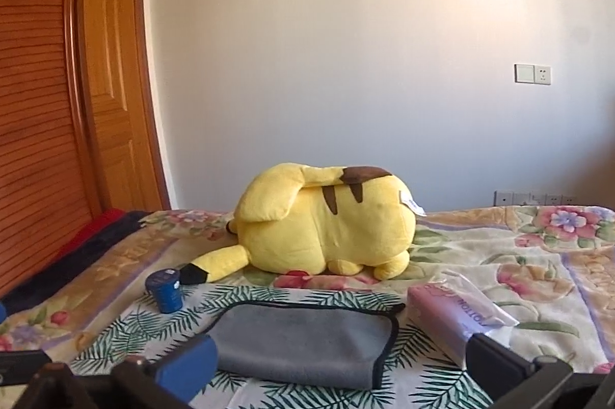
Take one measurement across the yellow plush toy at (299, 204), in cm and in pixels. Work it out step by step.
Actual span ≈ 22.1 cm
Edge pixels: (299, 164), (301, 270)
Apparent span = √((301 − 299)² + (270 − 164)²) = 106 px
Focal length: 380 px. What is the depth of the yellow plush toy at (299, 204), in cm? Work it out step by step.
Distance = focal length × actual span ÷ apparent span = 380 × 22.1 ÷ 106 = 79.2 cm
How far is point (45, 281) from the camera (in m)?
0.690
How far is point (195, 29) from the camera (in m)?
1.607
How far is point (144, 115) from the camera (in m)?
1.749
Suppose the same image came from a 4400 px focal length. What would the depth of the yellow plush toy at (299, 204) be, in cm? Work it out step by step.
Distance = focal length × actual span ÷ apparent span = 4400 × 22.1 ÷ 106 = 917.4 cm
